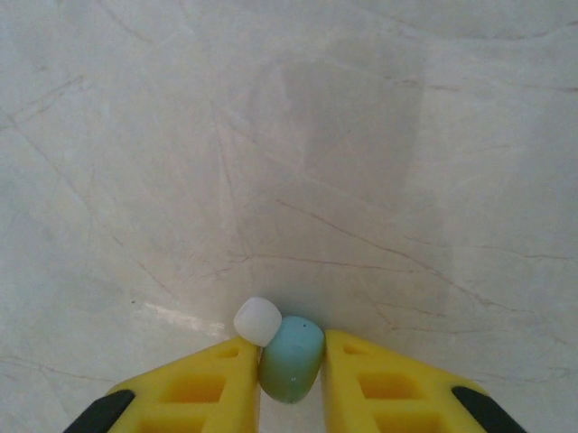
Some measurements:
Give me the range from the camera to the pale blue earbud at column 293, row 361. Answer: 82 millimeters from the camera.
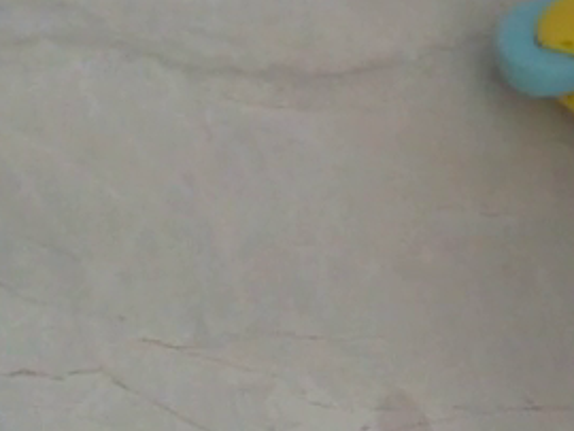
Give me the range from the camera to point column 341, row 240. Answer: 312 millimeters from the camera.
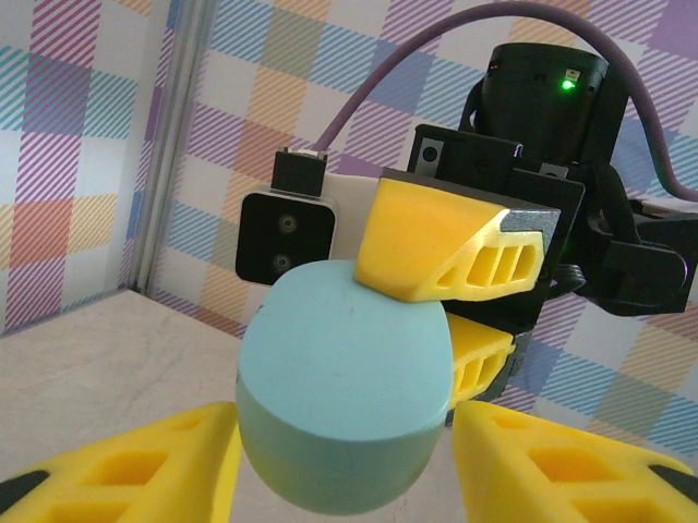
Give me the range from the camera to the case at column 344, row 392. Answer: 66 millimeters from the camera.
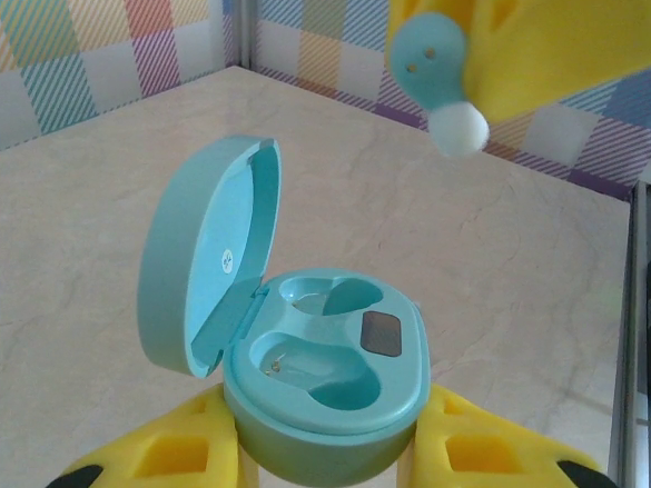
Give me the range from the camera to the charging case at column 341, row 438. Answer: 67 millimeters from the camera.
